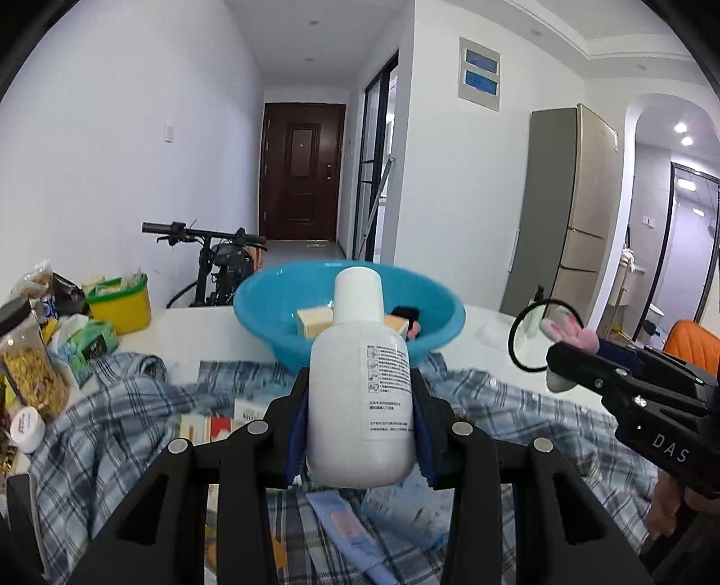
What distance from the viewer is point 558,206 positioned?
130.4 centimetres

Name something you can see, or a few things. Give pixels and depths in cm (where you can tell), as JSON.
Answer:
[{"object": "checked shirt", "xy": [113, 405]}, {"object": "tall fridge", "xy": [572, 216], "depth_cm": 120.9}, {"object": "bicycle", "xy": [203, 252], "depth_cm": 80.8}, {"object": "yellow tub", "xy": [122, 306], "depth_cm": 36.1}, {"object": "blue basin", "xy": [289, 300], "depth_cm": 48.3}, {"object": "blue tube", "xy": [347, 531], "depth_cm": 16.8}]

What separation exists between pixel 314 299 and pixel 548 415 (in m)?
0.449

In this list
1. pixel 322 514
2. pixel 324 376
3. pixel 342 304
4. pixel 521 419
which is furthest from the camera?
pixel 521 419

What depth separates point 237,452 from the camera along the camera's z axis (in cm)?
6.3

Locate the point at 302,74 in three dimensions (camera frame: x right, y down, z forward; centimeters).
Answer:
(-72.2, -291.4, 255.0)

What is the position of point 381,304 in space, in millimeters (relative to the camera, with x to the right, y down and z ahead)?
(9, 0, 118)

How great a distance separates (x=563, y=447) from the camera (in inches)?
9.02

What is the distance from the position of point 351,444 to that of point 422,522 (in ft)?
0.493

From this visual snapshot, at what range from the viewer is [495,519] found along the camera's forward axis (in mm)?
41

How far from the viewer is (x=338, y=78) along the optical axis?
2.736 metres

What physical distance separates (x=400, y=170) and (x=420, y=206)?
0.244 meters

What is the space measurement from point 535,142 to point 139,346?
2218mm

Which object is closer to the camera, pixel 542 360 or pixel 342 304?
pixel 342 304

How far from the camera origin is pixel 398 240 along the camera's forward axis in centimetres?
161.7

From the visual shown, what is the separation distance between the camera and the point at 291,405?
0.087 meters

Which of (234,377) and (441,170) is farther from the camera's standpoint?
(441,170)

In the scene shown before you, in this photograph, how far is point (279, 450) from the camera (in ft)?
0.227
